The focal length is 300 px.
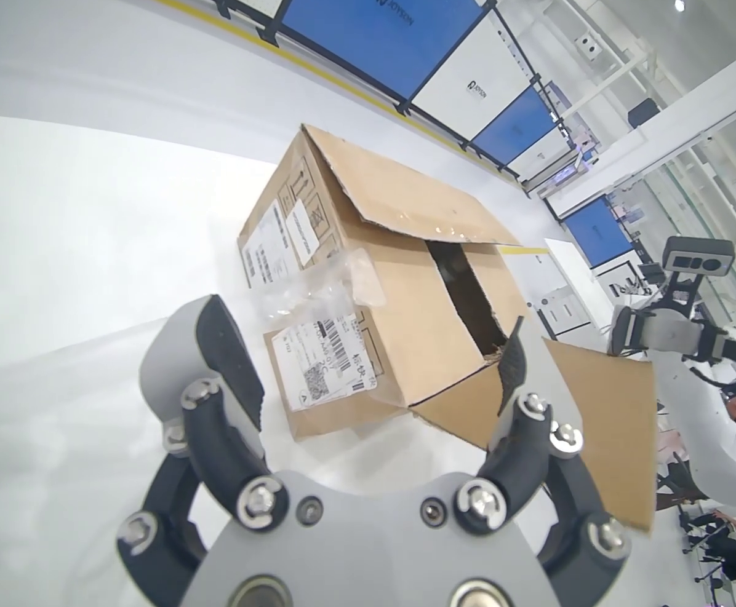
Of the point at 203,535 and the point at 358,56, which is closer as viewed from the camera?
the point at 203,535

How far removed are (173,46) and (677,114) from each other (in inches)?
250.10

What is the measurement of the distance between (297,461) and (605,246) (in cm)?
675.3

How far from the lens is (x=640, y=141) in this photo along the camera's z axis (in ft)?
14.121

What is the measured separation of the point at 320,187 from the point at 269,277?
0.107 meters

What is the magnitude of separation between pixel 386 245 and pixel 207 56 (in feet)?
6.192

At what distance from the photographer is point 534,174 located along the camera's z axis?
16.374 feet

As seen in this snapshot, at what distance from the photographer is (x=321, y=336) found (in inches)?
9.19

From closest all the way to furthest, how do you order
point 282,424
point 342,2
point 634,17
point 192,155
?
point 282,424 < point 192,155 < point 342,2 < point 634,17

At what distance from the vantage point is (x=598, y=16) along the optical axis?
417.4cm

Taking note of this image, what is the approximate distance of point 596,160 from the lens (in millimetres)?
4820

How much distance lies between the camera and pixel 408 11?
2.023m

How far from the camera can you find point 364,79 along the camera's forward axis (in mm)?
2429

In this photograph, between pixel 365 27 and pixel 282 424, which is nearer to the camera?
pixel 282 424

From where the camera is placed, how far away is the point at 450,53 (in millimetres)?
2482

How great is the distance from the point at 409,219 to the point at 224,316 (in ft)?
0.578

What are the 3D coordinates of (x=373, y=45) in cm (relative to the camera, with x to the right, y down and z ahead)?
(3.9, -198.5, 218.0)

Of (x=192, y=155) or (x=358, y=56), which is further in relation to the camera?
(x=358, y=56)

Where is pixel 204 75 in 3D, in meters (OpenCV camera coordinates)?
(-0.791, -1.097, 1.359)

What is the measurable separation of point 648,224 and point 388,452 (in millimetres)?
7089

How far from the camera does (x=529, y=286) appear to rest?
307.9 cm

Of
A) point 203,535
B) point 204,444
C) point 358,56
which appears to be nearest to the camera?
point 204,444

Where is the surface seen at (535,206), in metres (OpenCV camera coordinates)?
(2.928, -1.709, 5.073)
